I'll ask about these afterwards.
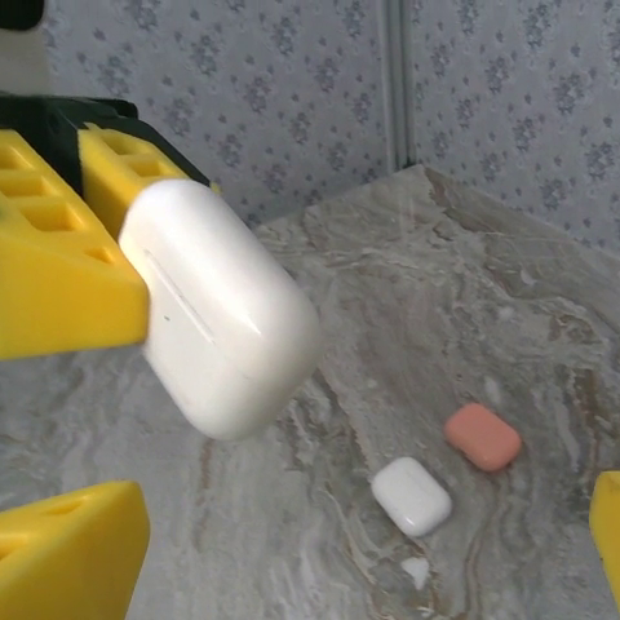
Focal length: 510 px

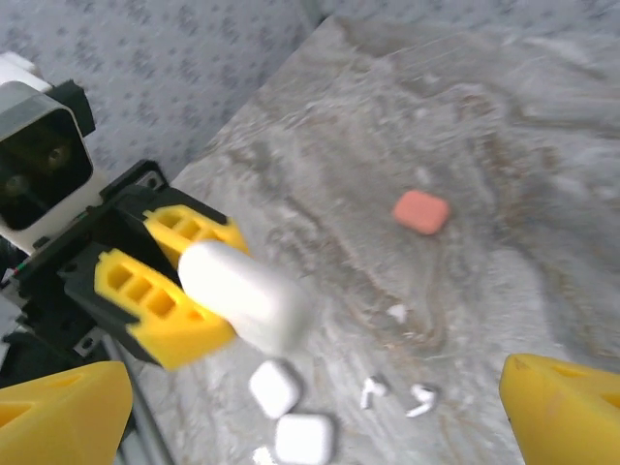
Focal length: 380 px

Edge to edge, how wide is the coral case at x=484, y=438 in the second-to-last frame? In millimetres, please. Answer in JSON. {"value_mm": 59}
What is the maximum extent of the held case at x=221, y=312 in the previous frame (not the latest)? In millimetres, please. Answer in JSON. {"value_mm": 49}
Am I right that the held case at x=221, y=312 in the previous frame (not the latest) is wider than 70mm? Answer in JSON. {"value": false}
